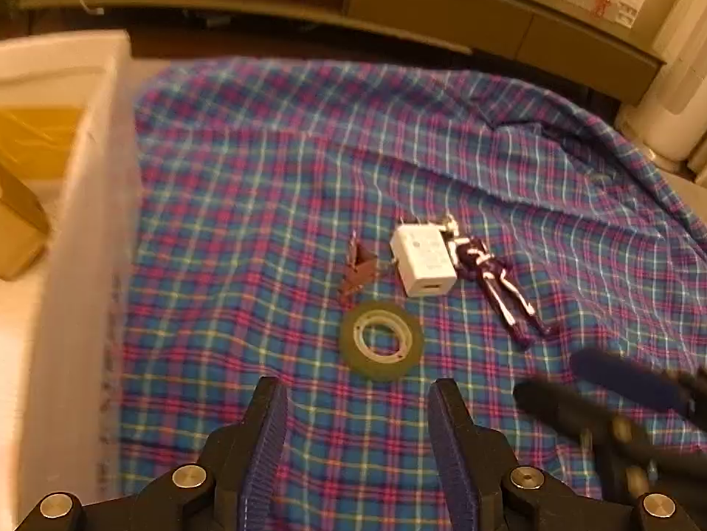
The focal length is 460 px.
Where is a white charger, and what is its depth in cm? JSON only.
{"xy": [423, 260], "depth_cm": 27.7}
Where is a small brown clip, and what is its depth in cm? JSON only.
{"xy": [358, 271], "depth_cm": 25.3}
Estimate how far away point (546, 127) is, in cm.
40.8
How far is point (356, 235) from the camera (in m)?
0.30
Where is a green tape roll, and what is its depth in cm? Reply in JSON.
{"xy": [382, 341], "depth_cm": 25.7}
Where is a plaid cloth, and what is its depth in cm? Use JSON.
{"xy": [360, 522], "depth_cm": 19.4}
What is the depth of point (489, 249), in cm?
32.6
